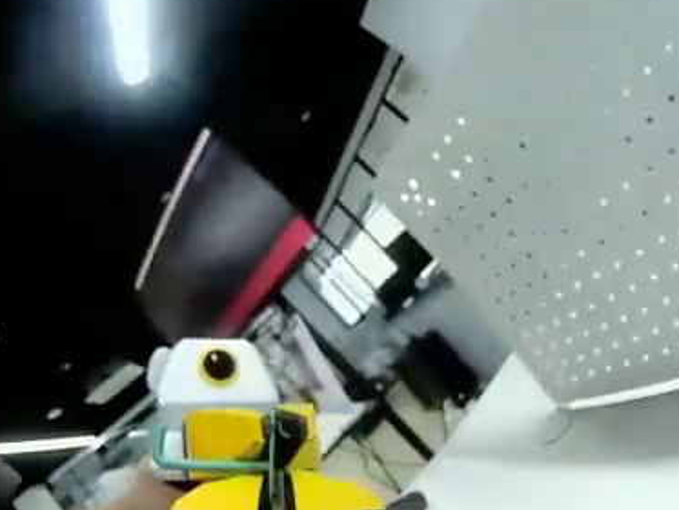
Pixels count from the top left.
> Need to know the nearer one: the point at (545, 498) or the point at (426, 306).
The point at (545, 498).
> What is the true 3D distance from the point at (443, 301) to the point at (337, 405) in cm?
172 cm.
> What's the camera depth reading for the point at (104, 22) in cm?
142 cm.
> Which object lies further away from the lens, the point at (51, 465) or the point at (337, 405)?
The point at (51, 465).
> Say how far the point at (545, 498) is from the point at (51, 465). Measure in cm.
640 cm.
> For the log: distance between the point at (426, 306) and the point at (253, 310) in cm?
195 cm.
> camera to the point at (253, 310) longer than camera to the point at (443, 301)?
No.
